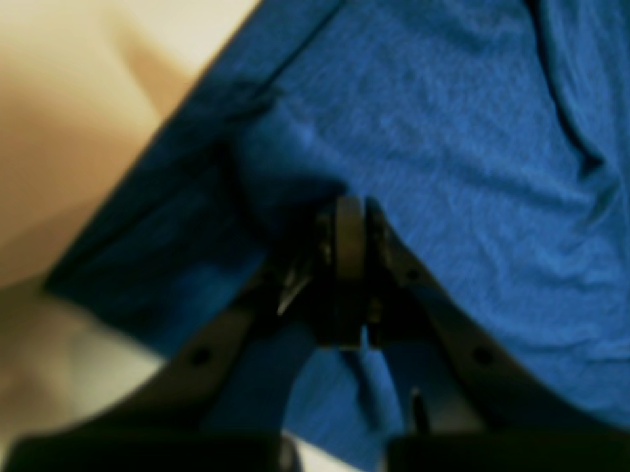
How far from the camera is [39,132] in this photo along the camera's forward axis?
10.3cm

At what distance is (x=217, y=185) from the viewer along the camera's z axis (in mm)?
123

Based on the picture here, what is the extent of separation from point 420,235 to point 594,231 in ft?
0.54

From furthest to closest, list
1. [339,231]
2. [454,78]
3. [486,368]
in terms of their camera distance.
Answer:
1. [454,78]
2. [339,231]
3. [486,368]

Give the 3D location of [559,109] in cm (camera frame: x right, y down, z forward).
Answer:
(14.7, -7.6, 20.2)

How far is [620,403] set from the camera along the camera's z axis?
11.89 inches

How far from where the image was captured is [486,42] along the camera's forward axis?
0.560ft

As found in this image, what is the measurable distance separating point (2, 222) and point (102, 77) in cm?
4.8

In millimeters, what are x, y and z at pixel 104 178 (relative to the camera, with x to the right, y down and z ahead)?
(-61, -17, 110)

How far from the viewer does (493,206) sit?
0.609ft

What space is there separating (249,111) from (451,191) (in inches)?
4.04

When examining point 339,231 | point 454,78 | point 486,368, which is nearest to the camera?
point 486,368

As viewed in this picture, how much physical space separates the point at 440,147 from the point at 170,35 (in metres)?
0.12

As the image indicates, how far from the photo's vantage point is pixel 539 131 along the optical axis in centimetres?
19.7

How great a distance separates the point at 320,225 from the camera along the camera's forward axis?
0.340ft

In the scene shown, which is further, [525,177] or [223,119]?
[525,177]

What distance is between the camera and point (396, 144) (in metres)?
0.15

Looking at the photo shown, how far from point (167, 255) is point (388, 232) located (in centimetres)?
7.1

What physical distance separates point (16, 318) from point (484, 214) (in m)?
0.19

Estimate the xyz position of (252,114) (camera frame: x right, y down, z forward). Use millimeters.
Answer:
(-21, -42, 125)

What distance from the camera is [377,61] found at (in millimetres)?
145

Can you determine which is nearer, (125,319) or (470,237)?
(125,319)

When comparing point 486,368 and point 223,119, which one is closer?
point 486,368
